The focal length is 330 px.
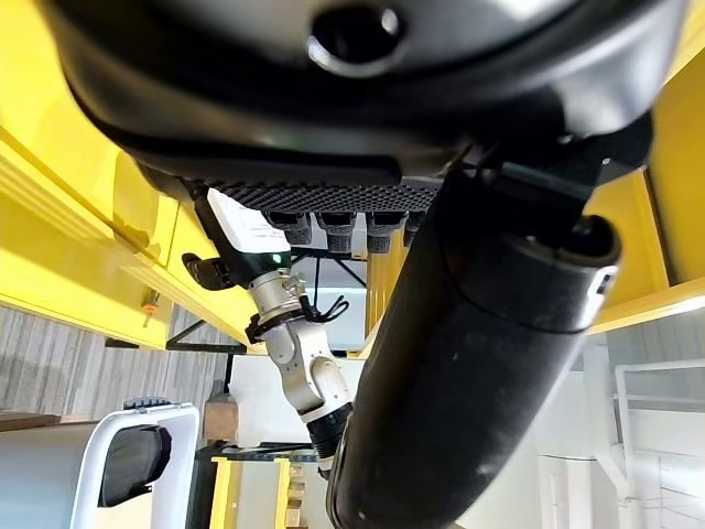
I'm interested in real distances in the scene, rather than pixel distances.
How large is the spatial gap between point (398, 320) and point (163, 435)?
3.157ft

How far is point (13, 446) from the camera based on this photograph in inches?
19.93

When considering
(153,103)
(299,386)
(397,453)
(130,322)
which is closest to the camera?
(153,103)

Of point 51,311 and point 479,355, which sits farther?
point 51,311

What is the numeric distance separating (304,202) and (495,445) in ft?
0.230

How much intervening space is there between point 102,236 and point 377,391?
1.283 feet

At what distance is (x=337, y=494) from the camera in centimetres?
9.3

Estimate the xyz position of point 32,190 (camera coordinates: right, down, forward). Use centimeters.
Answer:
(-26.9, -7.2, 25.9)

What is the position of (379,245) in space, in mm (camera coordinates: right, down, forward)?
(5, -16, 157)

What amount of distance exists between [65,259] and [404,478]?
3.230 feet

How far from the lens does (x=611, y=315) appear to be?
2.040 ft

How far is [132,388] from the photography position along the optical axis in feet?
4.521

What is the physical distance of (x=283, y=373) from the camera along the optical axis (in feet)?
1.085

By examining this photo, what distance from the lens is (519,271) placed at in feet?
0.175

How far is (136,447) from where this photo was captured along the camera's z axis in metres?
0.702

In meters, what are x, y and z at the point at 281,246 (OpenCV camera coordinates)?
(-0.096, -0.037, 0.362)

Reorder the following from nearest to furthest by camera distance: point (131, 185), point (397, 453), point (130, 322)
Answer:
point (397, 453)
point (131, 185)
point (130, 322)

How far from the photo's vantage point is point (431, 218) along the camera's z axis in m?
0.062

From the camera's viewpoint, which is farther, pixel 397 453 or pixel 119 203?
pixel 119 203

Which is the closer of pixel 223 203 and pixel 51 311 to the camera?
pixel 223 203

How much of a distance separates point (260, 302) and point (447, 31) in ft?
1.110

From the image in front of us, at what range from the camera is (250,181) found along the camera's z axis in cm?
6.3
